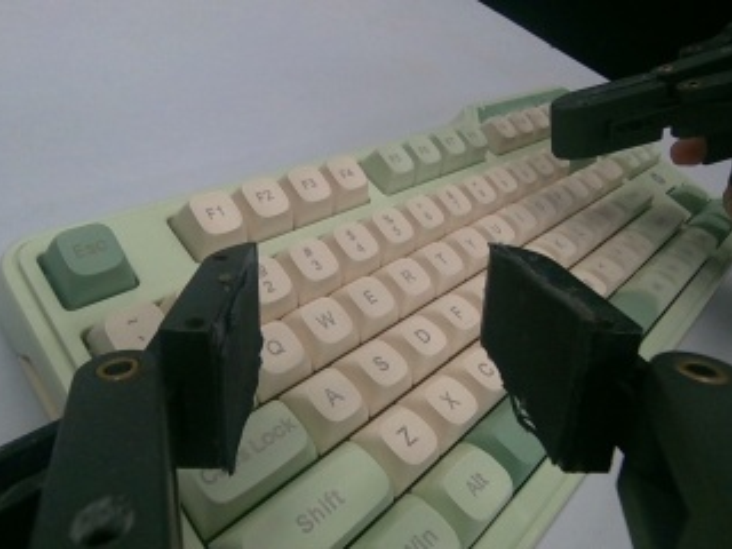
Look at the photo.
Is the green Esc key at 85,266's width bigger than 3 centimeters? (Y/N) N
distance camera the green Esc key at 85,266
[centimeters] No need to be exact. roughly 12 centimeters
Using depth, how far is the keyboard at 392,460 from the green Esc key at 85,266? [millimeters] roughly 89 millimeters
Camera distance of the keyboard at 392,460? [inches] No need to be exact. roughly 5 inches
